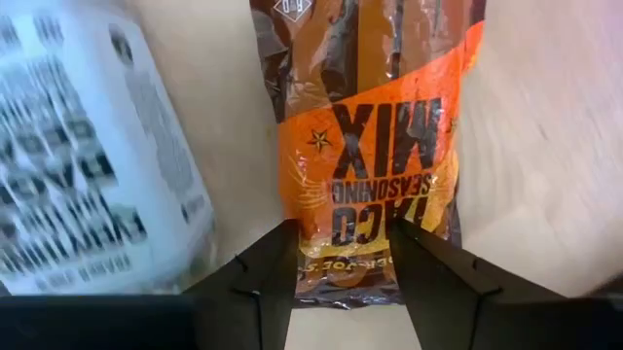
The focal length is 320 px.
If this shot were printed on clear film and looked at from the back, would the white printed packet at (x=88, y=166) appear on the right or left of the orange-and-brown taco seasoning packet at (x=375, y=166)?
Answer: right
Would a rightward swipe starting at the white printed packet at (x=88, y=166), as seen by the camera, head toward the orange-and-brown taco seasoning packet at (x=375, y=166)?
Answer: yes
